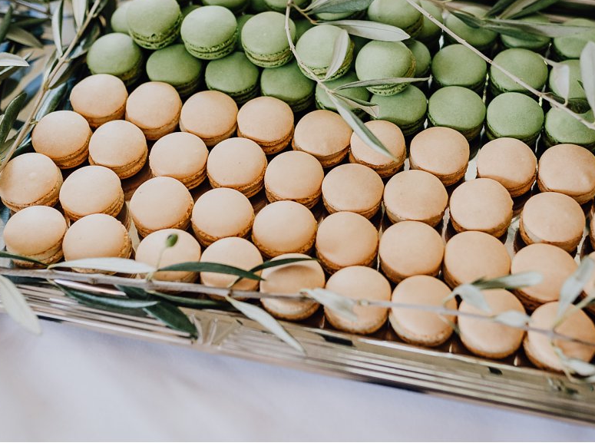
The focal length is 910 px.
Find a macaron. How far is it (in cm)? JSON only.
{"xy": [490, 329], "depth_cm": 56.8}
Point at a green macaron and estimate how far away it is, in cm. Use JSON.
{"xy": [385, 65], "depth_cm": 65.3}
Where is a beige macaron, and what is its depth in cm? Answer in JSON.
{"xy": [564, 328], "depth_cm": 56.5}
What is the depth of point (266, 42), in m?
0.68
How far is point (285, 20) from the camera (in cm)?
68.5
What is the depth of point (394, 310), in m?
0.58
